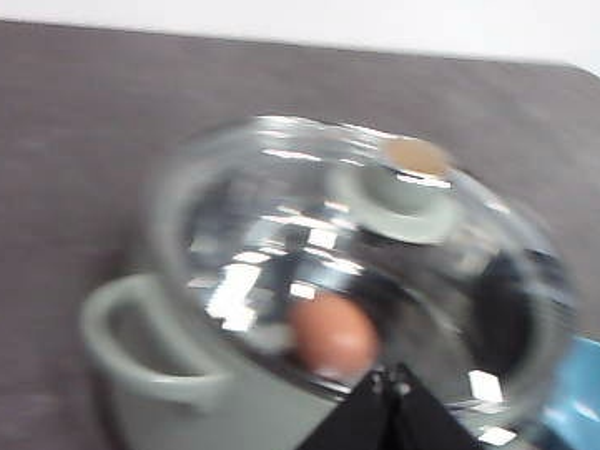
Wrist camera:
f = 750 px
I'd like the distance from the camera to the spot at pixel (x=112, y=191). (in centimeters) The camera is 61.1 centimeters from the spot at pixel (x=112, y=191).
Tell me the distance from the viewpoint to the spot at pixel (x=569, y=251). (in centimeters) Roughly 71.6 centimeters.
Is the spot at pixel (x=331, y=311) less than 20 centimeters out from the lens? no
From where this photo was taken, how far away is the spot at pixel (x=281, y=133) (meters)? Looks like 0.473 meters.
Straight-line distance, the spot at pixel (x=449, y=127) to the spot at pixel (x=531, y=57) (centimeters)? 35.9 centimeters or so.
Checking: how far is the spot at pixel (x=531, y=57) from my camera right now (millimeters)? 1148 millimeters or so.
